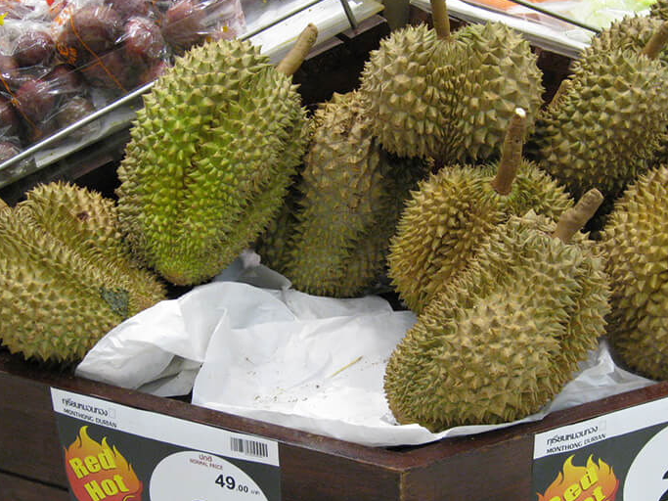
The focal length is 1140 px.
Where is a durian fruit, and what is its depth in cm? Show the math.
Pixel: (210, 157)
Edge pixels: (157, 270), (310, 25)
Span in pixels = √((310 - 157)² + (270 - 25)²) = 289 px
True span ≈ 32.0 cm
Distance = focal length × true span / span in pixels = 1140 × 32.0 / 289 = 126.2 cm
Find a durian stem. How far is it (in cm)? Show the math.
Pixel: (511, 154)
Edge pixels: (501, 195), (521, 109)
Span in pixels = √((521 - 501)² + (195 - 109)²) = 88 px
True span ≈ 8.8 cm
Distance = focal length × true span / span in pixels = 1140 × 8.8 / 88 = 114.0 cm
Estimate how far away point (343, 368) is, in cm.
126.8
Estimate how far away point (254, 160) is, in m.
1.252
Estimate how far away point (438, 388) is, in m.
1.096
